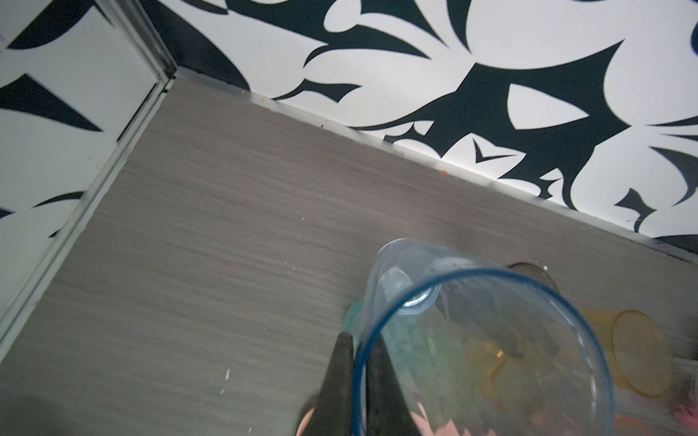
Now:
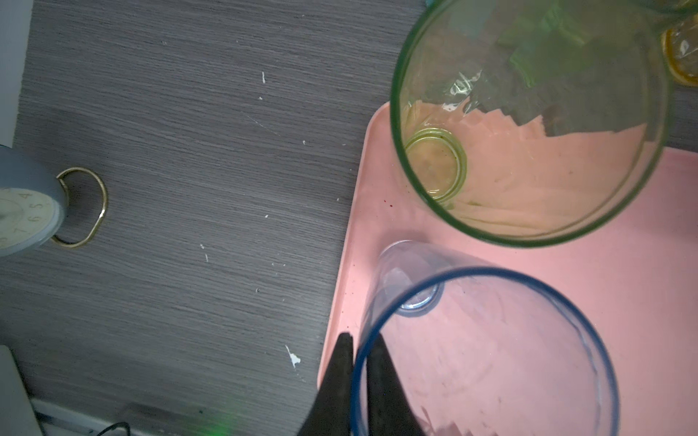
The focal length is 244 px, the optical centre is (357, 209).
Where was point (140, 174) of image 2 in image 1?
out of view
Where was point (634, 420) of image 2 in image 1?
out of view
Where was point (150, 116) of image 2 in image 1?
[120, 406]
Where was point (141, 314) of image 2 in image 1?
out of view
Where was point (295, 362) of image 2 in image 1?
out of view
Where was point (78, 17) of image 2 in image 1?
[80, 316]
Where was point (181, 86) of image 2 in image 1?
[156, 379]
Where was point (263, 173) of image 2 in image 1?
out of view
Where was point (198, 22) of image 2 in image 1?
[184, 328]
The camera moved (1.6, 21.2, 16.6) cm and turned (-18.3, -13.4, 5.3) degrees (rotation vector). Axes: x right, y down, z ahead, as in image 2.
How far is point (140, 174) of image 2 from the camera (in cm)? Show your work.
Same point in image 1: out of view, so can't triangulate
Depth ≈ 23.5 cm
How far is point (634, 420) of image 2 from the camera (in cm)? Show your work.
Same point in image 1: out of view, so can't triangulate
Depth ≈ 20.8 cm
